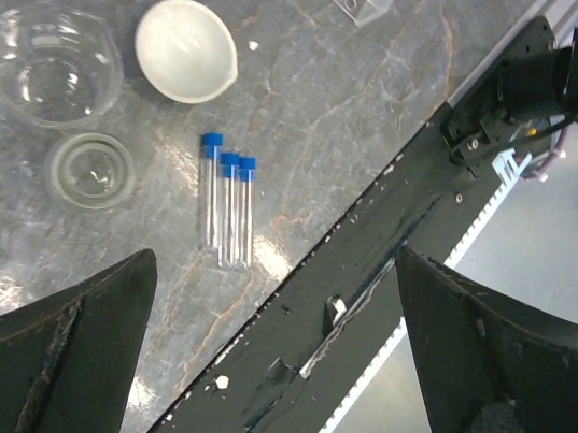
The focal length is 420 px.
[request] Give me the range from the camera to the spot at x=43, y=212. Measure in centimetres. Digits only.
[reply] 25.2
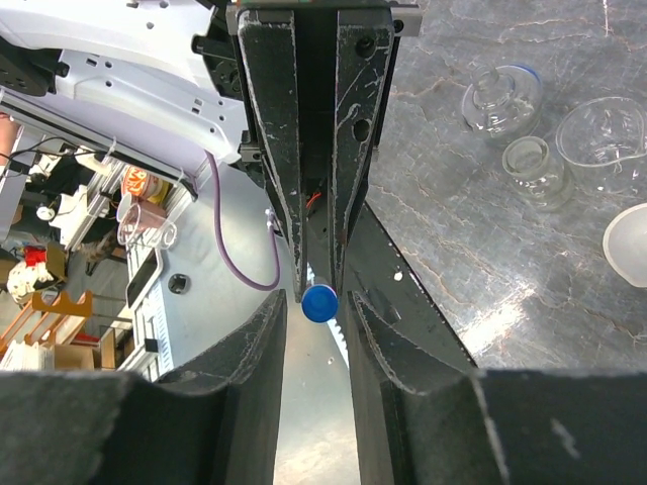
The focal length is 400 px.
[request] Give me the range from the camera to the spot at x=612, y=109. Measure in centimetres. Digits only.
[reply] 35.3
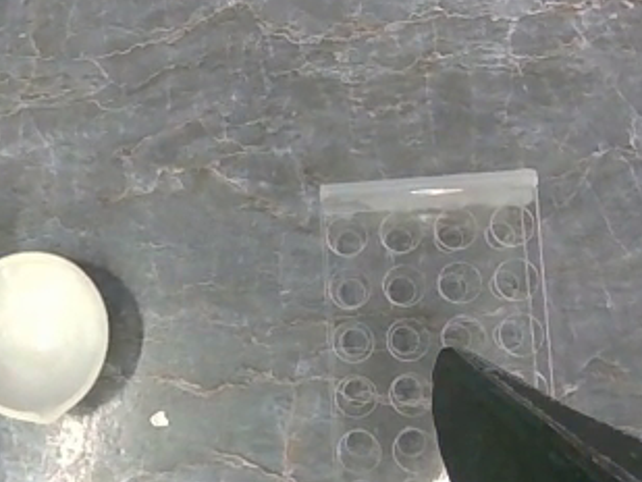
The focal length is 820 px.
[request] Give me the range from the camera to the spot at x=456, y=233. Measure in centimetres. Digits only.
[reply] 31.8
